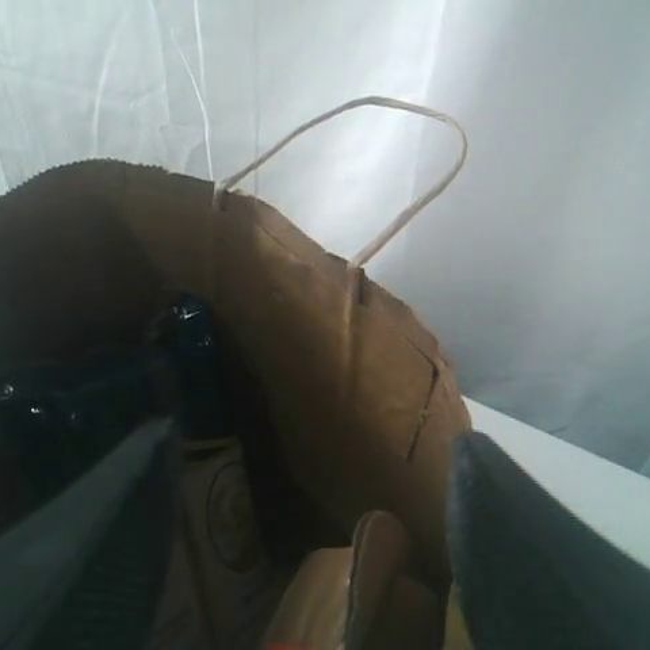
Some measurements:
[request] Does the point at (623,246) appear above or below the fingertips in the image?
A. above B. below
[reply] A.
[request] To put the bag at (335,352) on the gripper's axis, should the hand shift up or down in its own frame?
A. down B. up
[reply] A.
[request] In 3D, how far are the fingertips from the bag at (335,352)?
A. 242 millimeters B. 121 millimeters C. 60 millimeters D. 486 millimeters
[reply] B.
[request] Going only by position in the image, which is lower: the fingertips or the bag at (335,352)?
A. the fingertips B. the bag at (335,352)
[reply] A.
